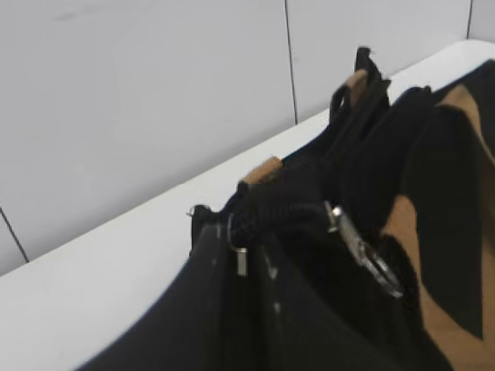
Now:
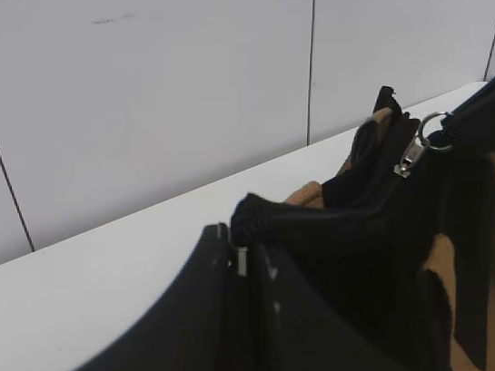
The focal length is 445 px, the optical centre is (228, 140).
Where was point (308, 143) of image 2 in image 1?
[297, 121]
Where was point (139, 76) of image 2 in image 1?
[111, 72]
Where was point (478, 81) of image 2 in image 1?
[460, 40]
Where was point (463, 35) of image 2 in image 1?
out of view
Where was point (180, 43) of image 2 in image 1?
[149, 33]
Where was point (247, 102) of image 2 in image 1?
[227, 87]
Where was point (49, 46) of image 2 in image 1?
[13, 51]
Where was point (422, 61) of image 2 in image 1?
[402, 25]
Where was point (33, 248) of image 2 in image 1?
[26, 259]
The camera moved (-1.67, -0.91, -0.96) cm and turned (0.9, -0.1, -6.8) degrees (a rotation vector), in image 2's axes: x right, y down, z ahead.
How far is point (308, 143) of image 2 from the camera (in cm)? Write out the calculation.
Match in image 1: (297, 121)
Lens distortion: small
Corrected for the turn = (297, 121) rotated by (-0.9, 0.1, 6.8) degrees = (299, 136)
Shift in x = 299 − 308 = -9 px, too small to triangulate
Depth ≈ 64.7 cm
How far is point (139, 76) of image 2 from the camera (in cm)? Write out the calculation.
Match in image 1: (111, 72)
Lens distortion: small
Corrected for the turn = (111, 72) rotated by (-0.9, 0.1, 6.8) degrees = (121, 66)
Shift in x = 121 − 139 = -18 px
Pixels from centre = 121 − 228 = -107 px
Depth = (focal length × move right − pixels from centre × move ahead) / shift = (445 × (-1.67) − (-107) × (-0.96)) / (-18) = (-743.15 − 102.72) / (-18) = -845.87 / (-18) = 47.0 cm
